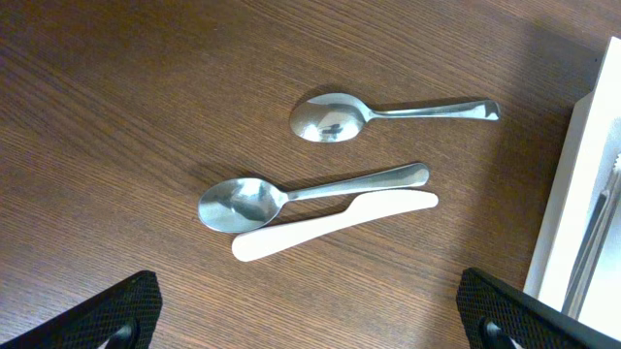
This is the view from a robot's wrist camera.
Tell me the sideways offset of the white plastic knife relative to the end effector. 1.5 cm right
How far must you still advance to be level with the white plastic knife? approx. 14.5 cm
